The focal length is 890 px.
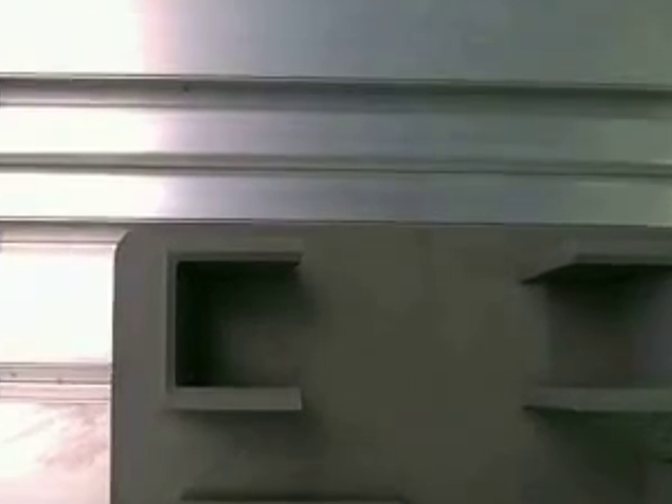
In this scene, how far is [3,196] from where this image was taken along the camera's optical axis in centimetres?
23.9

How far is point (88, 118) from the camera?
244mm

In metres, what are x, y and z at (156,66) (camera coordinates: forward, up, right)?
(0.247, 0.051, -0.050)

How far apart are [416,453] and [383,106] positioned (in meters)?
0.10

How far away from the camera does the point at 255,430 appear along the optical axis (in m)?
0.23

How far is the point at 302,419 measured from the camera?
0.762 feet

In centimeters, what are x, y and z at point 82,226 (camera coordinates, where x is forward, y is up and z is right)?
(24.1, 0.7, -7.0)

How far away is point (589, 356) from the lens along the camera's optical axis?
0.792ft

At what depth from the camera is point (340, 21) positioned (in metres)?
0.25

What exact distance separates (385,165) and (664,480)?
0.11 metres

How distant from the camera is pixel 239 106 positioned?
24.9cm

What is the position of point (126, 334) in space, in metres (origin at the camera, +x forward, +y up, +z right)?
(0.231, -0.022, -0.055)

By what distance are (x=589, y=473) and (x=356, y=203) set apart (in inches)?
3.73

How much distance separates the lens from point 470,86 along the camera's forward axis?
0.26 m

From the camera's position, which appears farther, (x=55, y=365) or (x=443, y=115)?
(x=443, y=115)

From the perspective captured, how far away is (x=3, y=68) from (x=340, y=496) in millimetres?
148

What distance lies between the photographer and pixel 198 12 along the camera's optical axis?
0.820 feet

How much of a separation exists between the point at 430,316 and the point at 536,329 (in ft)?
0.09

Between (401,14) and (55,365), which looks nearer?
(55,365)

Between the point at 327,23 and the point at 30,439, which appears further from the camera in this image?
the point at 327,23

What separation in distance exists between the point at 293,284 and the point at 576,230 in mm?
78
